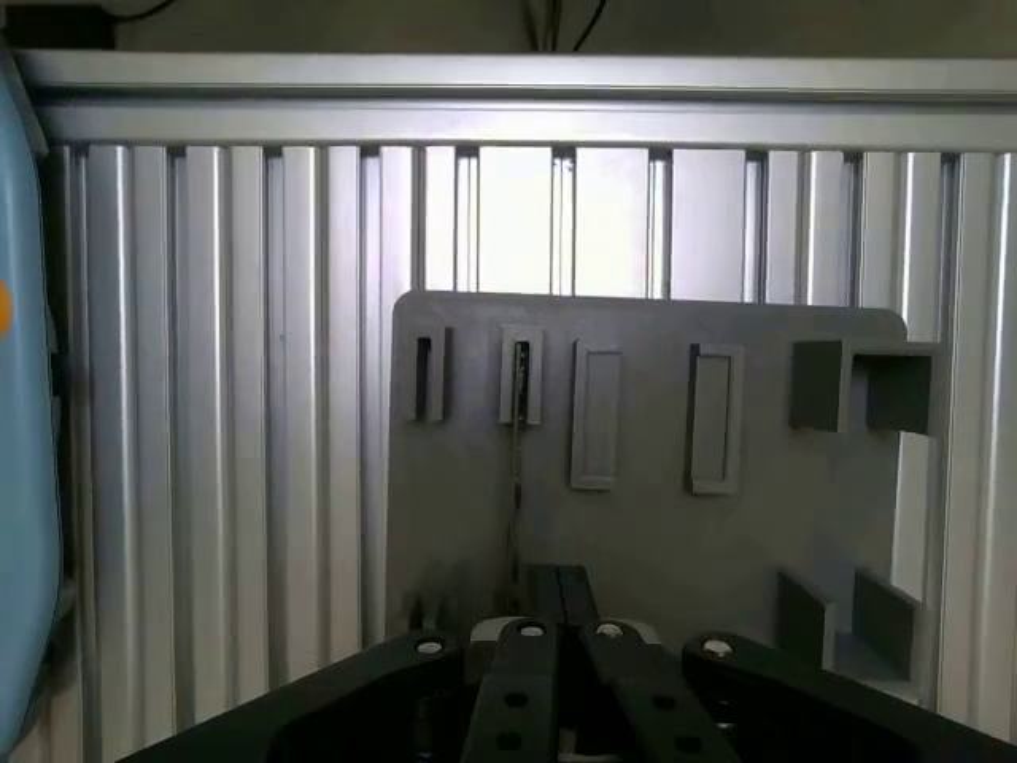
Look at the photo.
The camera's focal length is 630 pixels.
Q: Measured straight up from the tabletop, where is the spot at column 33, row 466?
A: 1.5 in.
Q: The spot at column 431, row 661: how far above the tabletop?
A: 6.5 in.
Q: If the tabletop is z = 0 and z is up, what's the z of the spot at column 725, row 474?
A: 0.7 in.
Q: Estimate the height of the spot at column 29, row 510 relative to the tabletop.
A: 1.5 in.
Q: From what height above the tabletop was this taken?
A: 10.2 in.
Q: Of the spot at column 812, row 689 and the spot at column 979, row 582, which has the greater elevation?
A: The spot at column 812, row 689.
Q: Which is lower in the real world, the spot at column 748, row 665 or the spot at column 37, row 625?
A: The spot at column 37, row 625.
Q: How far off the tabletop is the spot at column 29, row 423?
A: 1.5 in.
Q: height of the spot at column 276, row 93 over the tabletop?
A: 0.0 in.
